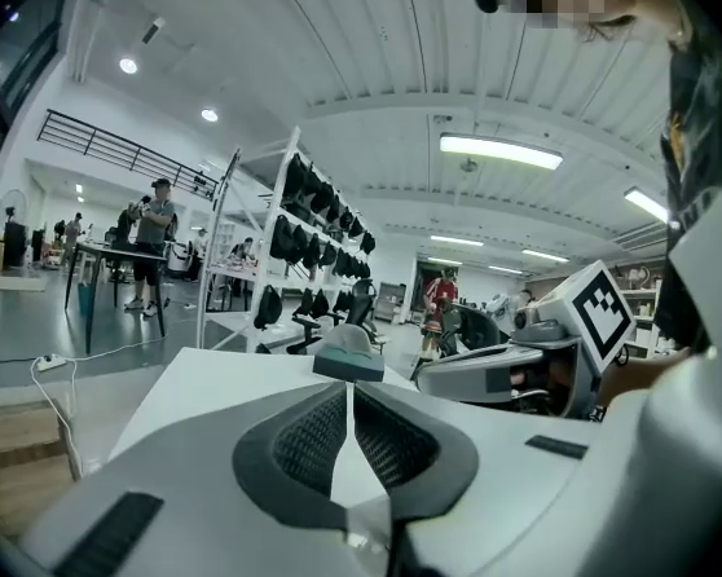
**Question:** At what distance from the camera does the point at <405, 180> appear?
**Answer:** 2.96 metres

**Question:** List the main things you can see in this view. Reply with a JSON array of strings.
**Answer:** ["white rack with black bags", "people", "tables", "ceiling lights", "black-and-white square marker", "white power strip with cables", "railing", "office chair", "gripper fingers"]

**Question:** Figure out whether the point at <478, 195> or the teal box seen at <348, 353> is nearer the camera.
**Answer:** The teal box seen at <348, 353>

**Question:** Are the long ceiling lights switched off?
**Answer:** No, the long ceiling lights are on.

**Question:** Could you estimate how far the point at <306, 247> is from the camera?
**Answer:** 1.24 metres

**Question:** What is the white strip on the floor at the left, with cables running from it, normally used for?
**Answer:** Supplying power to plugged-in devices

